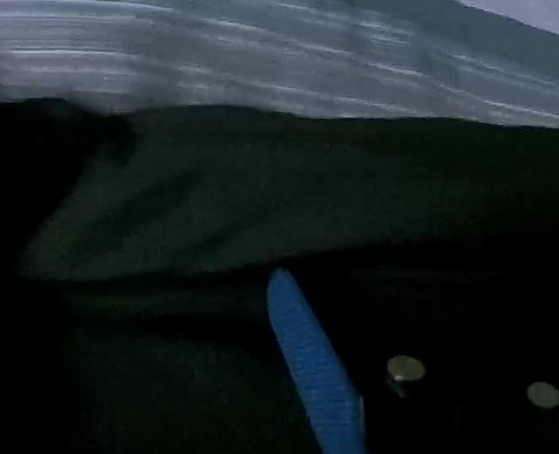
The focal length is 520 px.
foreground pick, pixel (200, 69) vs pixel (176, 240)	pixel (176, 240)
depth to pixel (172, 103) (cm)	20
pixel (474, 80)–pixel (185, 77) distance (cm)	19
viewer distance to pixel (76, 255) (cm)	13
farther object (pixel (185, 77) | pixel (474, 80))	pixel (474, 80)
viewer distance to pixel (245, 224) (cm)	13
